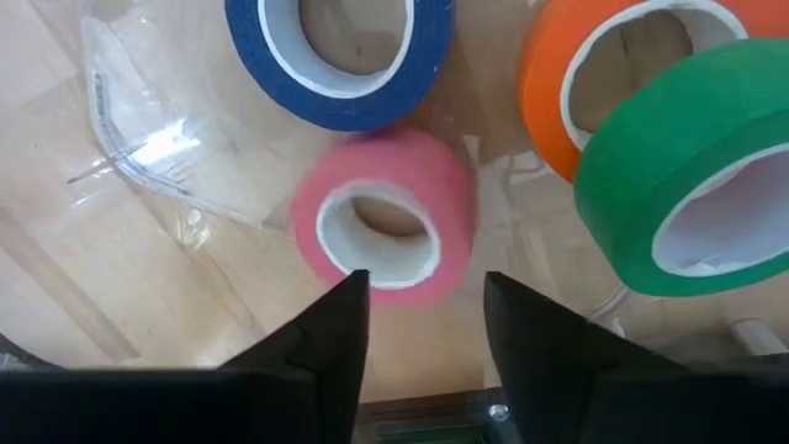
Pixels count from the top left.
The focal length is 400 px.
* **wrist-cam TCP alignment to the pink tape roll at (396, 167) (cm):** left 0.9, then up 2.6
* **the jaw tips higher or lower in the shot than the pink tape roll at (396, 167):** lower
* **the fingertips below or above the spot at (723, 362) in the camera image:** above
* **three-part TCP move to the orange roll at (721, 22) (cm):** right 6.4, then up 6.6, then forward 0.5
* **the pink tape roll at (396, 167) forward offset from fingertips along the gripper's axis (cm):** 3.1
